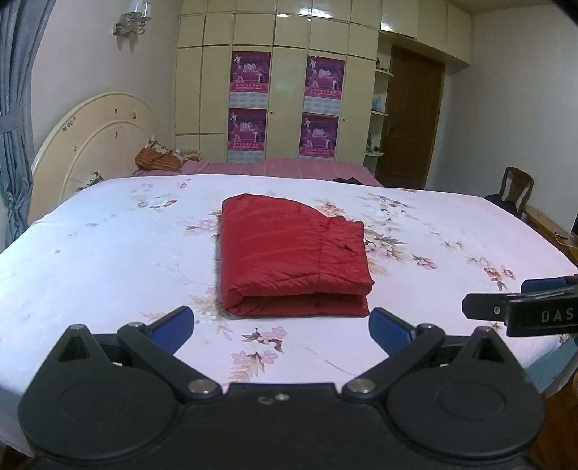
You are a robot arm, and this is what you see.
Query: From the flowery white bed sheet at (108, 246), how far is the spot at pixel (399, 163)?
Result: 3.45 m
Query: Calculate the distance from the cream rounded headboard at (97, 144) to the puffy red quilted jacket at (289, 256).
Result: 1.42 m
Query: Let me check the distance from the spot at pixel (154, 84) to the spot at pixel (286, 148).
Result: 1.43 m
Query: Does the spot at pixel (373, 354) lie beyond 0.2 m of the camera?
Result: yes
Query: So how far away from us is the flowery white bed sheet at (108, 246) in this picture?
Result: 0.47 m
